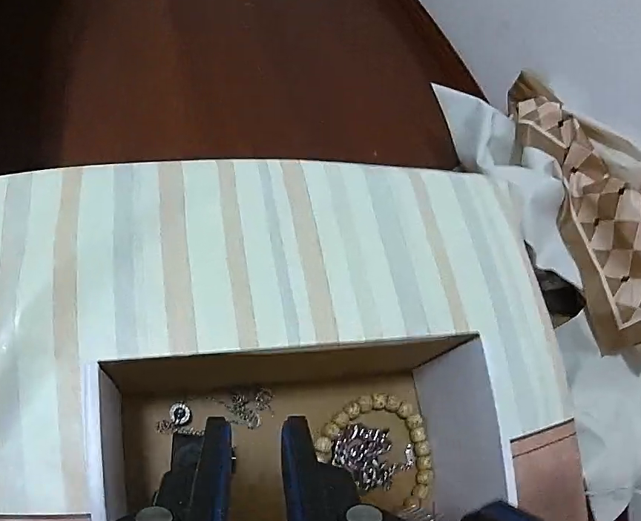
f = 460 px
Where along the depth axis is the patterned bag, counting from the camera (centimeters)?

66.0

am i right that the spot at (15, 67) is further from camera than the spot at (418, 469)
Answer yes or no.

yes

How far apart are the spot at (559, 417) and the spot at (235, 4) in real space, point to point (centimeters)?

121.7

Give the pixel coordinates of a pendant.

(181, 415)

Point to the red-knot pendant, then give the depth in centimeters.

no red-knot pendant in view

